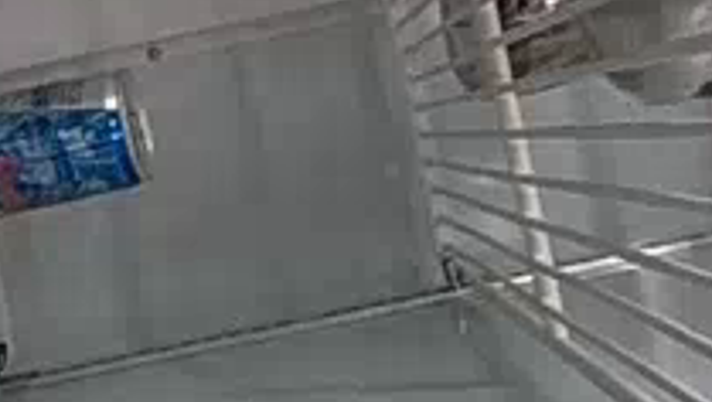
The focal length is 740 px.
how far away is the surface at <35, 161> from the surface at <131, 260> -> The straight-line distance between the surface at <131, 260> and the surface at <35, 161> is 192 mm.
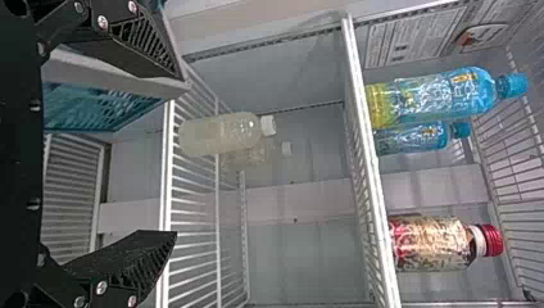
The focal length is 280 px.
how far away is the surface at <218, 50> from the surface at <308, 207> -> The straight-line distance between the surface at <308, 207> and the surface at <218, 50> is 406 mm.
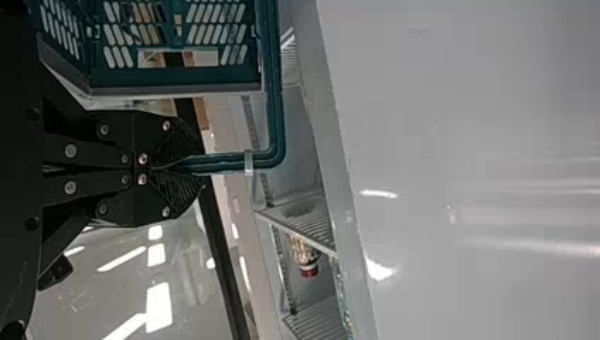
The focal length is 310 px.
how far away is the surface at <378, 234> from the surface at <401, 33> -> The straight-line distance between the surface at <401, 33> and the surface at <378, 234> is 170 mm.
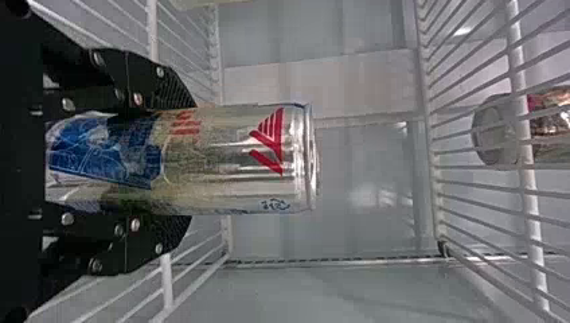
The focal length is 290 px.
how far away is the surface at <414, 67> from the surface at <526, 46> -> The straight-line distance between the surface at <526, 46> and the surface at <414, 67> is 139 mm.
